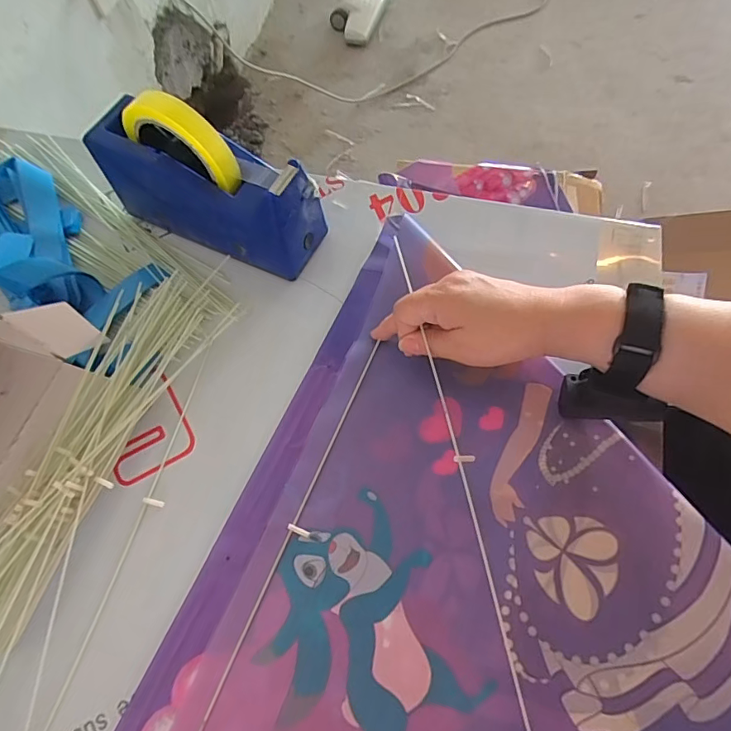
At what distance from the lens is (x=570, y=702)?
312mm

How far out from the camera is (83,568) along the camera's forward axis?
1.150 feet

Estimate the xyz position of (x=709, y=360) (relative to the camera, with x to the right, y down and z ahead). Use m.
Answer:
(0.213, -0.003, 0.300)

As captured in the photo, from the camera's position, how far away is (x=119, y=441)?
0.384 meters

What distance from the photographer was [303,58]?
1.277 m

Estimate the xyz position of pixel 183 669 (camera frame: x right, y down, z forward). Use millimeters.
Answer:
(-125, 209, 334)

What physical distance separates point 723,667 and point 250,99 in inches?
53.41

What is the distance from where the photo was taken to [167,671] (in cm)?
33.4

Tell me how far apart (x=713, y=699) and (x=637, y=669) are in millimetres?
44

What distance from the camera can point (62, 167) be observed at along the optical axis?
1.768 feet

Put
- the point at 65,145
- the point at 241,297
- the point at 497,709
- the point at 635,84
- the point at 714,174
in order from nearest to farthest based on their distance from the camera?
the point at 497,709
the point at 241,297
the point at 65,145
the point at 714,174
the point at 635,84

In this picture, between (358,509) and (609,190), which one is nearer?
(358,509)

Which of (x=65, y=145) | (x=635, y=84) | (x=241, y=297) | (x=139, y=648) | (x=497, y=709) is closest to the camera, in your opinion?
(x=497, y=709)

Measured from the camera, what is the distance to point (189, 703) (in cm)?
32.4

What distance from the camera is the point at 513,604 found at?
33.6cm

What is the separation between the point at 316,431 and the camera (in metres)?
0.400

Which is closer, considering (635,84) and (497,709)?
(497,709)

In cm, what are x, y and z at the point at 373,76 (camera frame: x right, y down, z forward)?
(2.0, -73.4, 123.3)

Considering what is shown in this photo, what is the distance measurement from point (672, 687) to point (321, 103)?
1226 mm

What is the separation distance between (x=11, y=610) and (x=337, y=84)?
1250 millimetres

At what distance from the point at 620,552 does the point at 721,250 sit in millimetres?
816

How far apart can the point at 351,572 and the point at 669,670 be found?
21.6 centimetres

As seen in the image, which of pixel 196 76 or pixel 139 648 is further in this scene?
pixel 196 76
